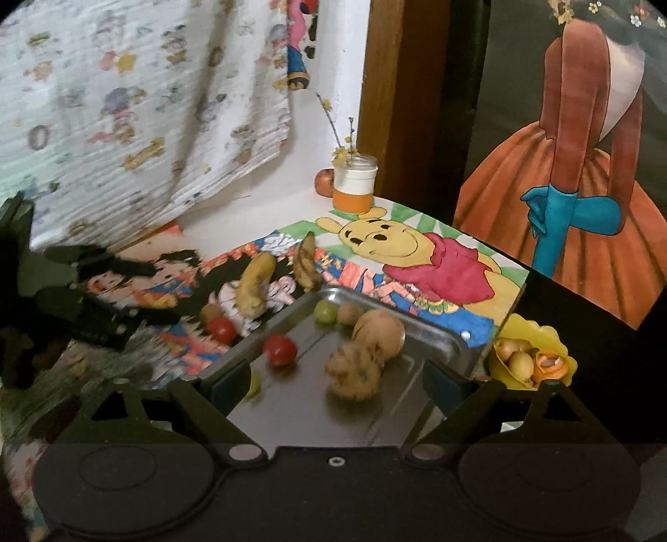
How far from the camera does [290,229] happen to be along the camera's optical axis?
1.735 ft

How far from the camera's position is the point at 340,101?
0.603 m

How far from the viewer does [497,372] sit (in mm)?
568

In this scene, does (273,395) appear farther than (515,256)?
No

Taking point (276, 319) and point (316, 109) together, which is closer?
point (276, 319)

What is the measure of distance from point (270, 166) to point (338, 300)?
352mm

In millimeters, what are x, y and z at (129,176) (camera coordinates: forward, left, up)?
(360, 302, 161)

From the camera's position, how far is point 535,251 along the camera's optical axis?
0.647 meters

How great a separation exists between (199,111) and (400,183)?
465mm

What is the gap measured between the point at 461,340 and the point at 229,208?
46.3 cm

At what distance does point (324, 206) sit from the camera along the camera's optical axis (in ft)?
2.037

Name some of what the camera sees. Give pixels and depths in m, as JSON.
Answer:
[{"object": "printed cloth", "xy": [146, 104], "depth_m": 0.320}, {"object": "melons", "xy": [377, 329], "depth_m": 0.287}]

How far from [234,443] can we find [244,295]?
11.34 inches

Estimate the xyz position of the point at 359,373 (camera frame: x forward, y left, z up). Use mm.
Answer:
(251, -19, -71)

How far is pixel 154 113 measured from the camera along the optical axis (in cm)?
33.7

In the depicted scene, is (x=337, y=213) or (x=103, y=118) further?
(x=337, y=213)

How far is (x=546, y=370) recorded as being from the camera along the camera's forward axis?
502 mm

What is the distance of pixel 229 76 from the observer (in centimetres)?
40.2
